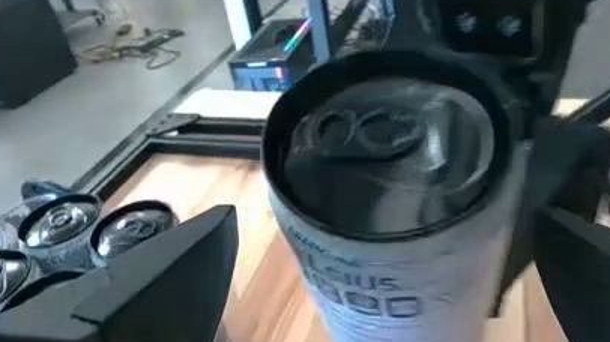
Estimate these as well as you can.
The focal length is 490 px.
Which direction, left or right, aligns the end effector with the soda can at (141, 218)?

left

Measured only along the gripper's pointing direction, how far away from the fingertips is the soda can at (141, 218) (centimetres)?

17.9cm

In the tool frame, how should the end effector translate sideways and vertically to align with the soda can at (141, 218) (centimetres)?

left: 14.3cm and down: 9.5cm

